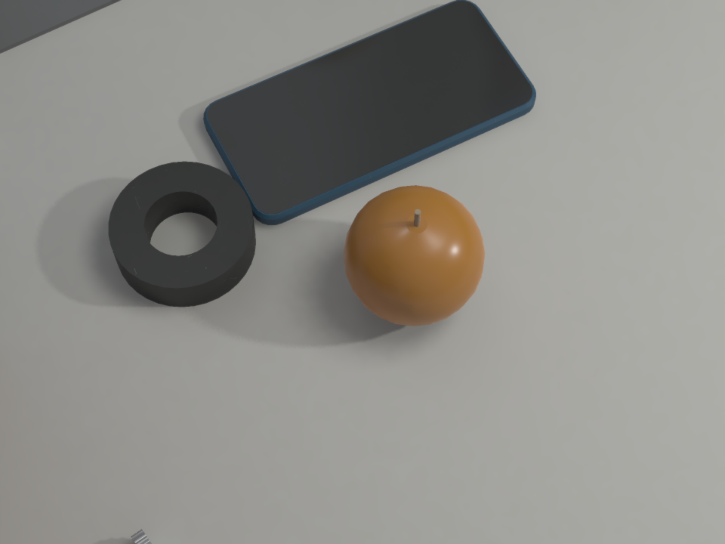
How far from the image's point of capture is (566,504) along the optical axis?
1.719 ft

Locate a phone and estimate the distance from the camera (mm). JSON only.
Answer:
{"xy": [367, 110], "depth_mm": 600}

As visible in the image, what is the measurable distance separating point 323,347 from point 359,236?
0.185 feet

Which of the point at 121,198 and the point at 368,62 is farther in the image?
the point at 368,62

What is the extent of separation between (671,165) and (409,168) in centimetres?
12.1

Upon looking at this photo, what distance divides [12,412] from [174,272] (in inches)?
3.53

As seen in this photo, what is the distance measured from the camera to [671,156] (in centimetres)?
59.9

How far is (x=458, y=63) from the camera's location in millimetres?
612

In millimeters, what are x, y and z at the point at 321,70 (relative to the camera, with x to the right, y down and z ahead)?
(-20, -96, 610)

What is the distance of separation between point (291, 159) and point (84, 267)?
105mm

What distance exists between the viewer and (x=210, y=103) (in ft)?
1.979

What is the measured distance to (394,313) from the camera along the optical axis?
1.733 ft

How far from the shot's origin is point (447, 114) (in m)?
0.599

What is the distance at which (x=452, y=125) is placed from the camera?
597 millimetres

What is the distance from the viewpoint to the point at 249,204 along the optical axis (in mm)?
565

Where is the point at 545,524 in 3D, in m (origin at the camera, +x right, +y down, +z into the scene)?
(0.074, 0.102, 0.520)

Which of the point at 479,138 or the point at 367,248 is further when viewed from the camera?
the point at 479,138
